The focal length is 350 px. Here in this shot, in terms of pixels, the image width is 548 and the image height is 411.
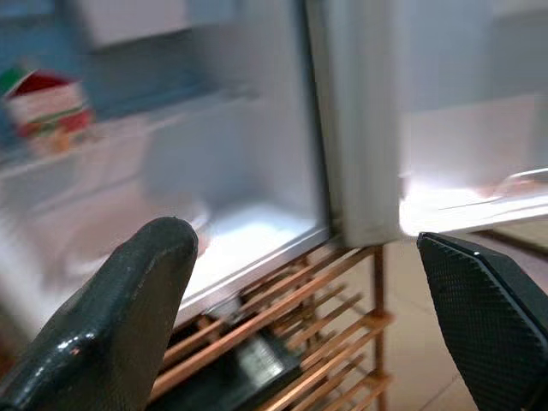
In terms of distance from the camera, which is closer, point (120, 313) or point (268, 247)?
point (120, 313)

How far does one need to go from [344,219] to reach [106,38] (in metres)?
0.342

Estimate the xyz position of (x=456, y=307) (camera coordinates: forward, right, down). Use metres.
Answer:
(0.083, 0.043, 0.024)

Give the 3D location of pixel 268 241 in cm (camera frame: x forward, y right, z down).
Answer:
(50.5, -1.3, 5.2)

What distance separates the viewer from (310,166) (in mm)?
453

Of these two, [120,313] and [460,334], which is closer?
[120,313]

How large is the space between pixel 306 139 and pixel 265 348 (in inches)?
12.18

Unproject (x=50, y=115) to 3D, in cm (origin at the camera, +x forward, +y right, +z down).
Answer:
(37.3, -24.3, -9.7)

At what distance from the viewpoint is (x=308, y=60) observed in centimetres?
38.7

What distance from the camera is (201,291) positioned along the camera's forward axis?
440 millimetres

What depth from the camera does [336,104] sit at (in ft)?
1.256

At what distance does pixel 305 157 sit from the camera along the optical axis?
1.479 feet

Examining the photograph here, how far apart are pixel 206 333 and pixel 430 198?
314 millimetres

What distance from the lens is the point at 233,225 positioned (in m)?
0.549

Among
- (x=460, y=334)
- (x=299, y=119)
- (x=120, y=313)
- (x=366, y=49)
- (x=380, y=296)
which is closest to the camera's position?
(x=120, y=313)

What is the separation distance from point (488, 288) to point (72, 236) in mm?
518

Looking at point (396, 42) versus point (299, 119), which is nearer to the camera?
point (396, 42)

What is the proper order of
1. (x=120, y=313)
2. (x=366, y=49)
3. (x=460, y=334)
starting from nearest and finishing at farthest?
(x=120, y=313) → (x=460, y=334) → (x=366, y=49)

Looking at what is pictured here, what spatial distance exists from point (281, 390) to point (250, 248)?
8.31 inches

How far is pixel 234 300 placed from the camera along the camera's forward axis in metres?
0.447

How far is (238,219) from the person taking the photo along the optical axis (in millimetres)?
561

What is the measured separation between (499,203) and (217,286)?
13.98 inches

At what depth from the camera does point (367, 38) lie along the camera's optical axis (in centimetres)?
32.7
